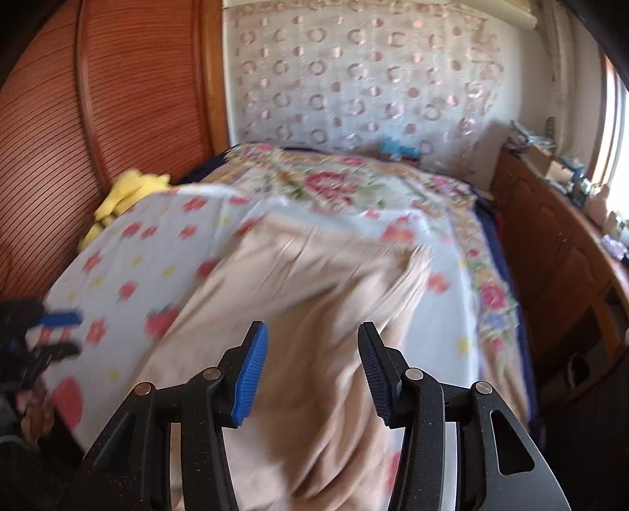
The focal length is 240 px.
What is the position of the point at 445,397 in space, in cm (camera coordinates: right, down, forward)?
(4.5, 4.4, 6.5)

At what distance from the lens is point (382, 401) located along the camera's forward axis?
0.073 metres

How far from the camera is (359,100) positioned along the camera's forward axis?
159.4 centimetres

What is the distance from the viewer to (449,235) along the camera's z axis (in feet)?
2.739

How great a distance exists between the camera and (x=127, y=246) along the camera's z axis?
377 mm

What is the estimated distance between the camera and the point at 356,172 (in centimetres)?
119.3

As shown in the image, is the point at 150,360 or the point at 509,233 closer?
the point at 150,360

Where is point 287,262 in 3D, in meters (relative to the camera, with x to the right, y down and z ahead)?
(-0.036, -0.007, 0.341)

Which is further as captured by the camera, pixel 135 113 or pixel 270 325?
pixel 135 113

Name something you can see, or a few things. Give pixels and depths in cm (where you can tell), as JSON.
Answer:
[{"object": "garment", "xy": [314, 298], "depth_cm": 29.3}, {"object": "wooden headboard", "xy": [79, 117]}]

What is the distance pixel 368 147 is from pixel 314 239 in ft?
6.019

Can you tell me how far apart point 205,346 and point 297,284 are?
0.138 meters

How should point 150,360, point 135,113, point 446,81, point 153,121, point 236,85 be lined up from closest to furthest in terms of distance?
point 150,360, point 135,113, point 153,121, point 446,81, point 236,85

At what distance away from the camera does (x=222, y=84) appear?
1592mm

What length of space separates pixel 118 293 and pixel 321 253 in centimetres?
32.9

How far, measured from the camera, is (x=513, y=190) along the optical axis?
1.237m

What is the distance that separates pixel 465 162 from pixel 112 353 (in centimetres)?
230.0

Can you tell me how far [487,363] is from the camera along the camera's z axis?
500 mm
